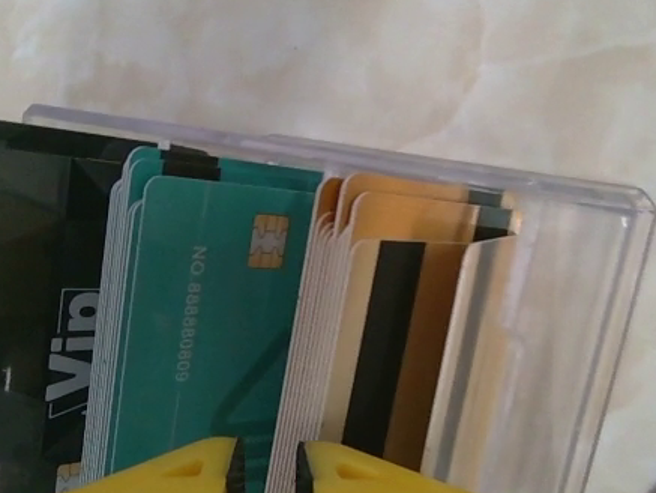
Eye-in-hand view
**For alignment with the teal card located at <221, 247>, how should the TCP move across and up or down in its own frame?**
Left by 10 mm; up by 23 mm.

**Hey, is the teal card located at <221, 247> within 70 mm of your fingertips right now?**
Yes.

